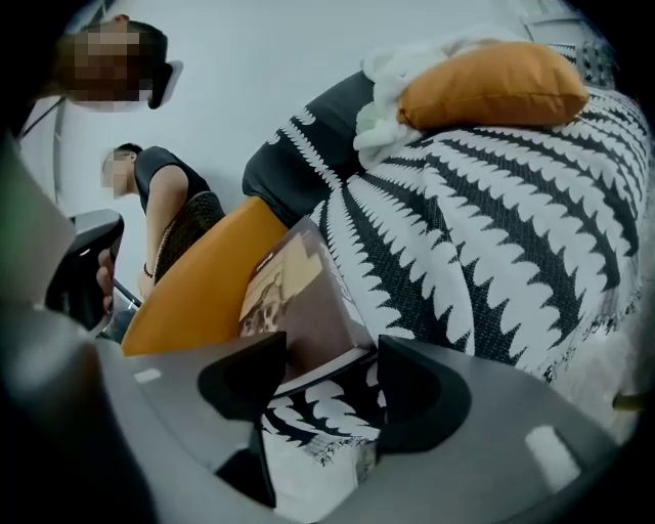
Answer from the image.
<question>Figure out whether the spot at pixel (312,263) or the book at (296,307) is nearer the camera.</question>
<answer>the book at (296,307)</answer>
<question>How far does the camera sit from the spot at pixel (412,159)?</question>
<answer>0.23 m</answer>
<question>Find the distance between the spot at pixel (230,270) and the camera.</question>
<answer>0.25 m</answer>
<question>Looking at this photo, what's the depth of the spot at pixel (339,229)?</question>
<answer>0.23 m</answer>
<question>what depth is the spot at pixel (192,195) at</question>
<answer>0.34 m</answer>
